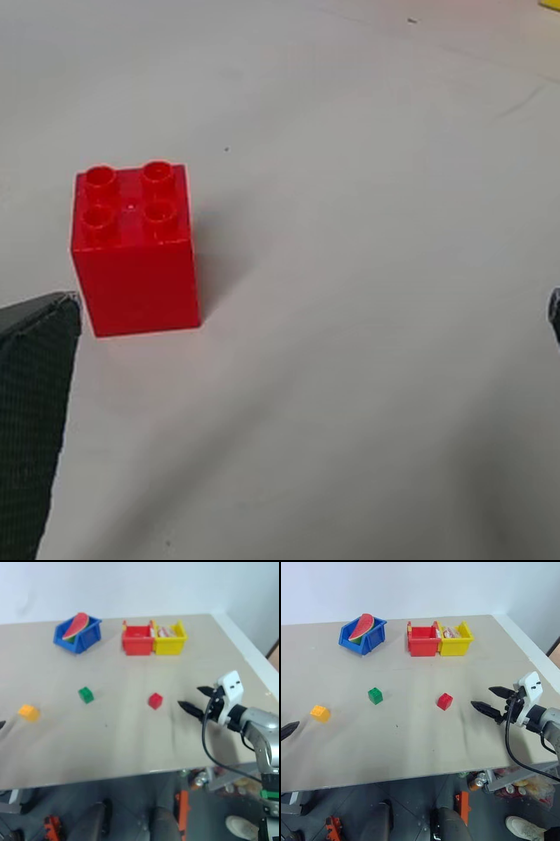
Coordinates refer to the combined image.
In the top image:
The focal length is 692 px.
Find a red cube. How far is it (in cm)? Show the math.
Location: (134, 250)
Edge pixels: (124, 169), (141, 333)
Apparent span = √((141 − 124)² + (333 − 169)²) = 165 px
True span ≈ 4.3 cm
Distance from the camera = focal length × true span / apparent span = 692 × 4.3 / 165 = 18.0 cm
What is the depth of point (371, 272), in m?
0.20
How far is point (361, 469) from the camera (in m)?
0.15
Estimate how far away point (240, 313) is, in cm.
18.7
